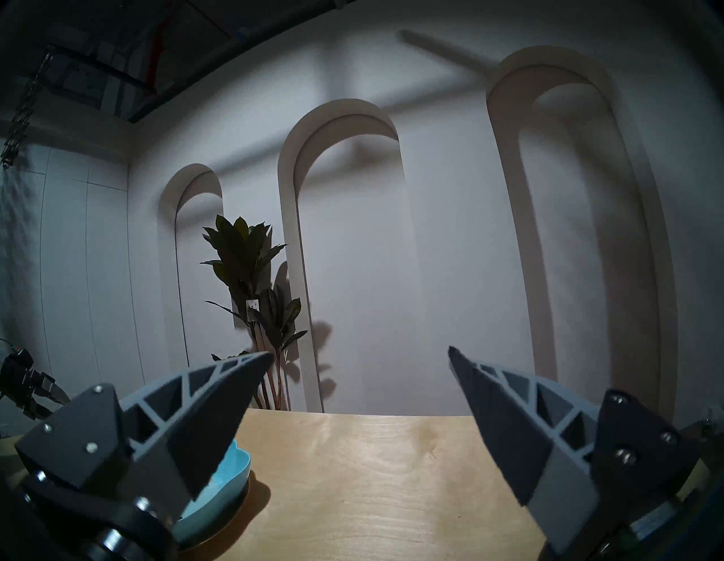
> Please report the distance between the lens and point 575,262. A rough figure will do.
Estimated at 134 cm.
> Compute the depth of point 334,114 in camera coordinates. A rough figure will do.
Around 177 cm.
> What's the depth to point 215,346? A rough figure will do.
About 216 cm.
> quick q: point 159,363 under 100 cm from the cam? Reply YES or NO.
NO.
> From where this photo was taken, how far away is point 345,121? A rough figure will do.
It's roughly 181 cm from the lens.
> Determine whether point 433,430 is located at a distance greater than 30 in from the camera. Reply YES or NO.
NO.
